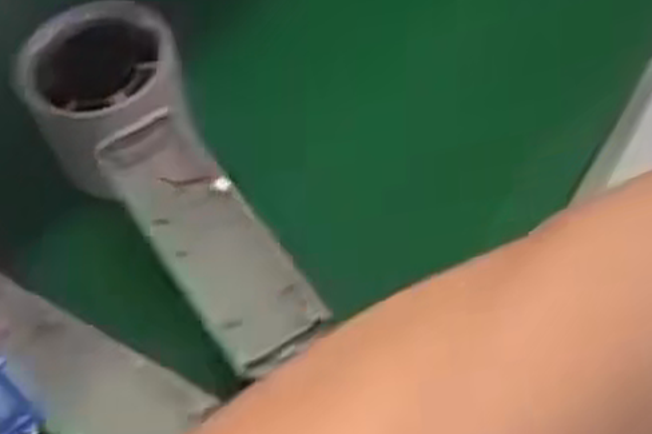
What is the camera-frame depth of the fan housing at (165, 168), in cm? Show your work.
Edge pixels: (65, 10), (279, 366)
True size parallel to the image plane ≈ 14.7 cm
Size in the image = sqrt((279 - 65)^2 + (366 - 10)^2) = 415 px
Focal length ≈ 1060 px
Depth = focal length * true size / size in the image = 1060 * 14.7 / 415 = 37.5 cm
